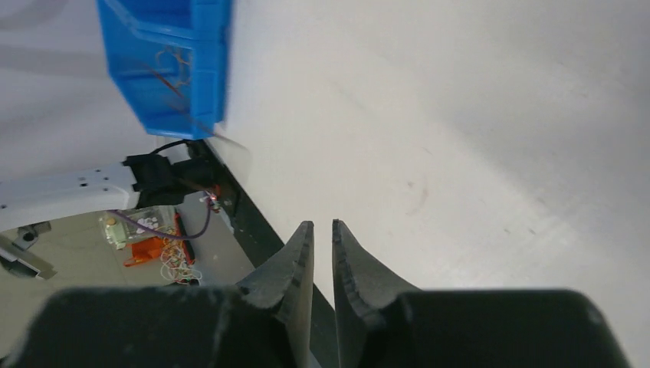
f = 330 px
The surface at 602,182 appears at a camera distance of 7.6in.
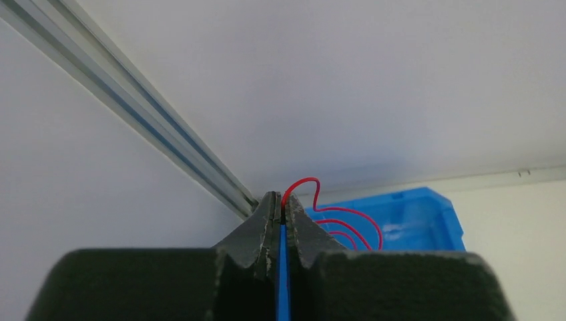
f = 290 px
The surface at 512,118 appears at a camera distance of 12.2in.
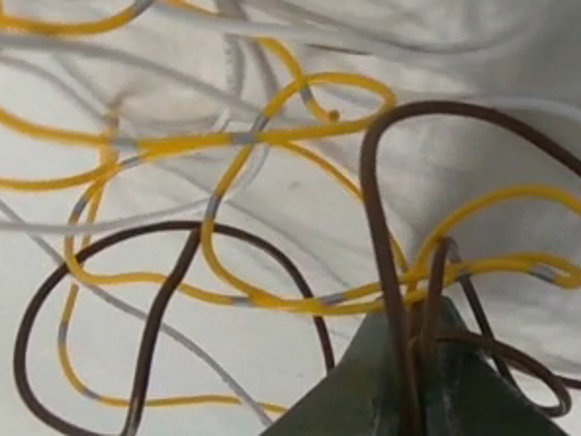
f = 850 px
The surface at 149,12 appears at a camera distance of 5.1in.
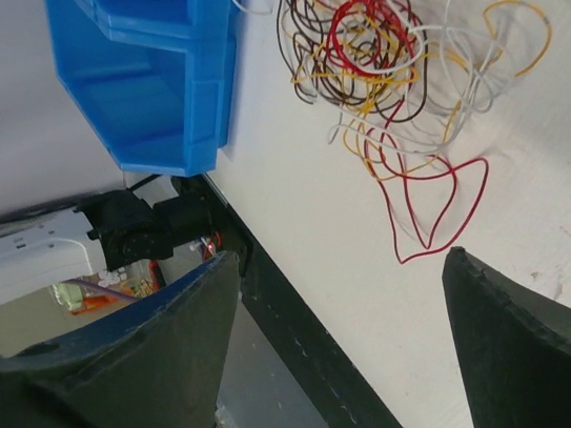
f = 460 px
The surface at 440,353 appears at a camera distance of 13.7in.
